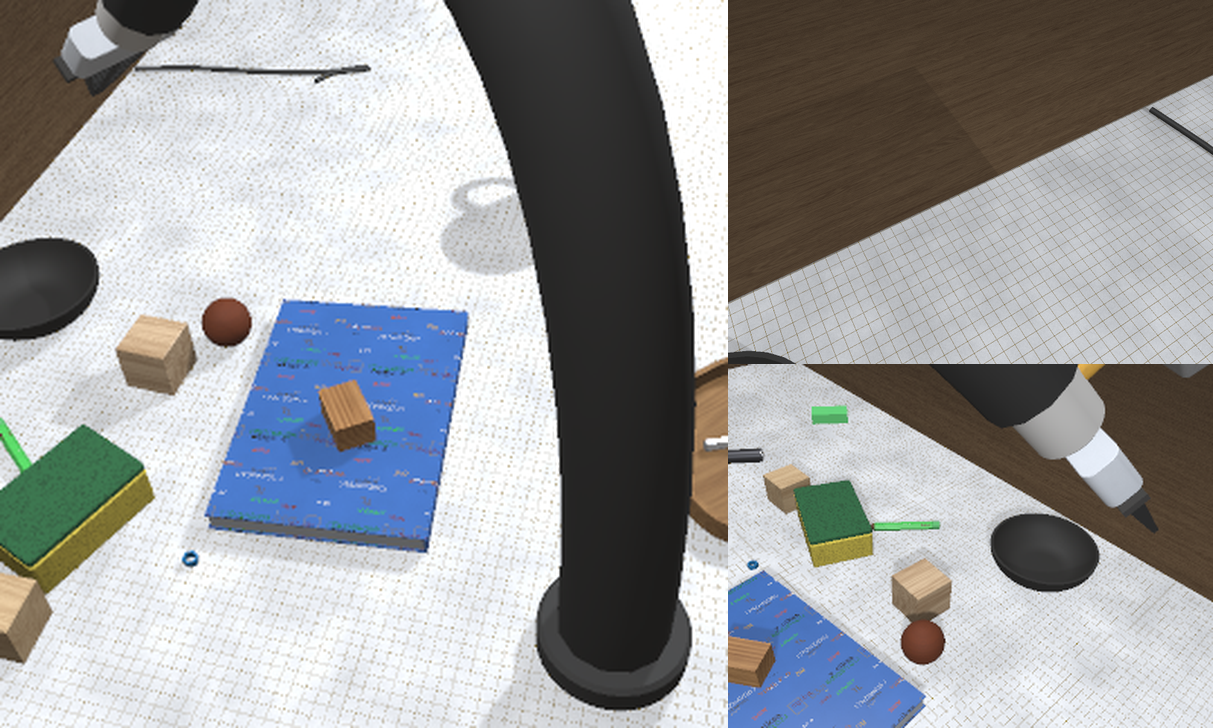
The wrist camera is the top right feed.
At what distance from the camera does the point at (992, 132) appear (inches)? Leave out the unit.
58.0

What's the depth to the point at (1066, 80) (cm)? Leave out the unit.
164.1

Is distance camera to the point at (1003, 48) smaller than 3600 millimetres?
yep

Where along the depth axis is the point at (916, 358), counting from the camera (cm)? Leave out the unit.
26.9

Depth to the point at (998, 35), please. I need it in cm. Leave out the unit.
179.4

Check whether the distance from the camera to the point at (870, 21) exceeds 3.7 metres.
nope

